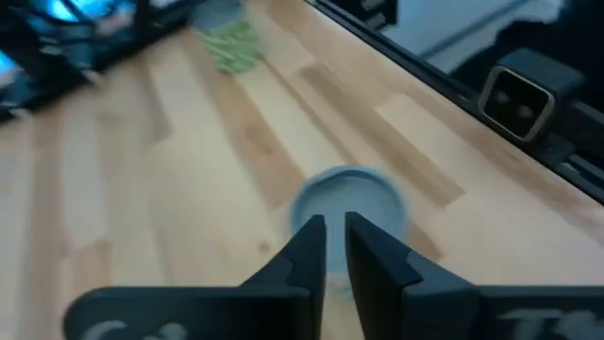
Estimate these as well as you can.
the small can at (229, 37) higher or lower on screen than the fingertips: higher
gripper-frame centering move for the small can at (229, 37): 9cm left; 8cm up
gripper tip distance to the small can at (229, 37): 29cm
